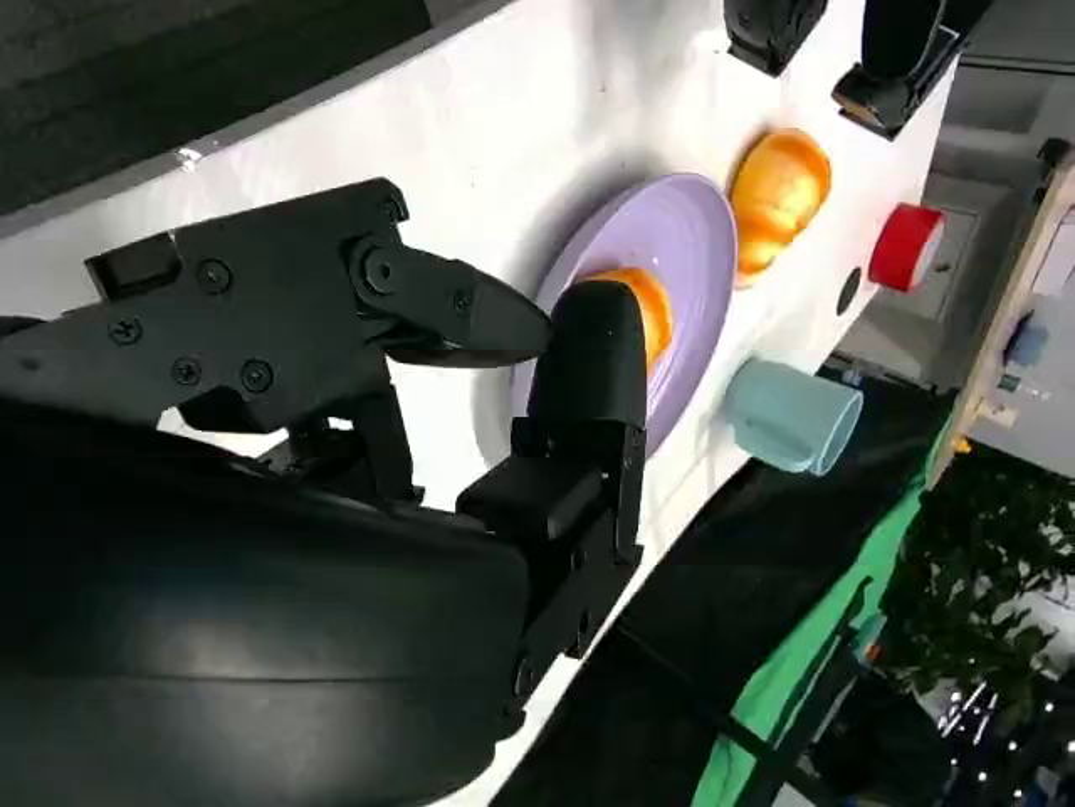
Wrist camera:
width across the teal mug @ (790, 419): 11 centimeters.
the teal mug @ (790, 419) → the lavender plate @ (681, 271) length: 20 centimeters.
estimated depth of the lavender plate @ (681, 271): 40 centimeters.
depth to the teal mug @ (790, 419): 54 centimeters.
